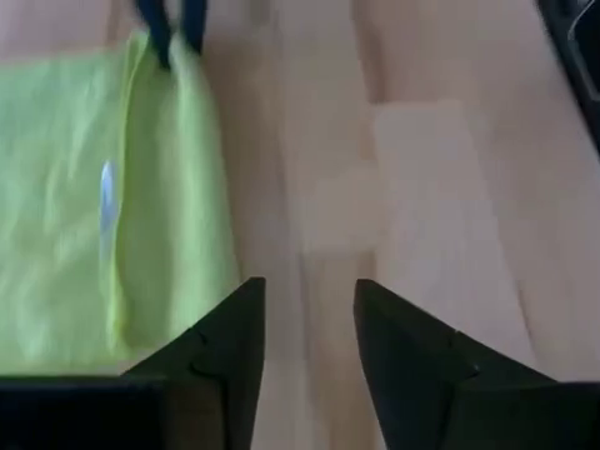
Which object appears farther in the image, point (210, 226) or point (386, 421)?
point (210, 226)

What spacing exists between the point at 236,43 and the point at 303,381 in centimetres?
16.6

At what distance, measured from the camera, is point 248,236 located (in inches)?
6.58

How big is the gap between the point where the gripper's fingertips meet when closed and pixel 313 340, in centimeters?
4.8

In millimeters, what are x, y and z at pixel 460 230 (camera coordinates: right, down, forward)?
(65, 2, 169)

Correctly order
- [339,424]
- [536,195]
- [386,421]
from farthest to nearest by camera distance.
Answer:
[536,195] > [339,424] > [386,421]

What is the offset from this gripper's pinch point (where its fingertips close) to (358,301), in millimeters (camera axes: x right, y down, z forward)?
(9, -1, -9)

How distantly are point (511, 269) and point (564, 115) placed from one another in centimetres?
8.2

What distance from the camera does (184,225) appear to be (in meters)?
0.161

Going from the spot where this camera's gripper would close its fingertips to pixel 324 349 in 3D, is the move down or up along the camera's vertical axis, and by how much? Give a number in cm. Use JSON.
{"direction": "down", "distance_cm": 2.6}

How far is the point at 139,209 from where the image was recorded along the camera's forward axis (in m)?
0.165

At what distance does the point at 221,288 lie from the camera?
0.148 m

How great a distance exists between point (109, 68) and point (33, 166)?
62 mm

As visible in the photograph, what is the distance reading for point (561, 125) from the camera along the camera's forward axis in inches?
7.41

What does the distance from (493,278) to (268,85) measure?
0.132m

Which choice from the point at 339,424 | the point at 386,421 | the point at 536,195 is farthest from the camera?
the point at 536,195

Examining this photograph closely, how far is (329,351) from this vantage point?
0.493 ft

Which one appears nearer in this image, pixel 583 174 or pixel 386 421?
pixel 386 421

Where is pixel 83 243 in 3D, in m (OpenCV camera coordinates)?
(-0.091, 0.008, 0.165)

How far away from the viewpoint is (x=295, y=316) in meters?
0.155

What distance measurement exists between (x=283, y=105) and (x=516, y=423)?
168mm

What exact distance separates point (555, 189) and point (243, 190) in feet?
0.437

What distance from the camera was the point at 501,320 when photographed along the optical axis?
0.155 m

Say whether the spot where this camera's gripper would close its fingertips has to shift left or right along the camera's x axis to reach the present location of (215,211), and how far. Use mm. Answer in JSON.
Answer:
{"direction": "left", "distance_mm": 38}

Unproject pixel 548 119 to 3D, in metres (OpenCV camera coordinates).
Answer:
(0.113, -0.048, 0.190)

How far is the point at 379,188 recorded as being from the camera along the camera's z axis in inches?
6.92
